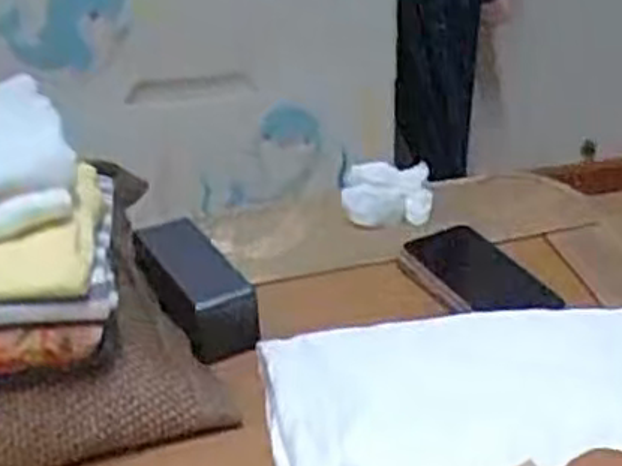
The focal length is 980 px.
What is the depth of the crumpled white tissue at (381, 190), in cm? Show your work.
Edges: (340, 194), (433, 194)
Actual size ≈ 8.6 cm
Apparent size = 433 − 340 = 93 px
Distance from the camera = focal length × actual size / apparent size = 980 × 8.6 / 93 = 90.6 cm
